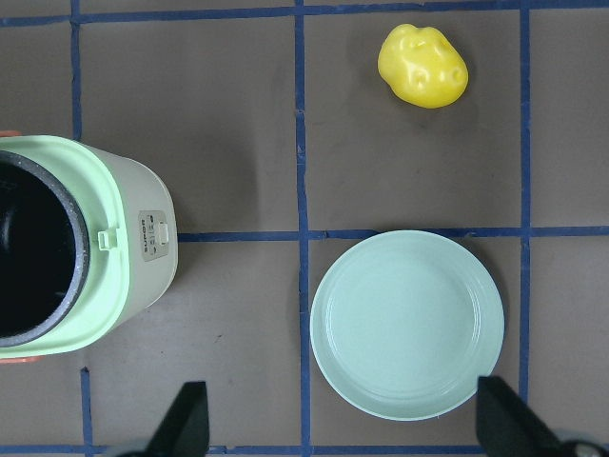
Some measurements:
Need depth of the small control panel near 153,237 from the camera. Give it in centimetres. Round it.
38 centimetres.
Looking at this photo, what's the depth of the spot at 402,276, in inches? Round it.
18 inches.
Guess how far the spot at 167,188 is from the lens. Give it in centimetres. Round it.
48 centimetres.
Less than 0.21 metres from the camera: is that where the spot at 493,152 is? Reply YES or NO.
NO.
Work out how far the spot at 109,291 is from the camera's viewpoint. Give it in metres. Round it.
0.32 metres.
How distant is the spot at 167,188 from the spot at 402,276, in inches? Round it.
11 inches.
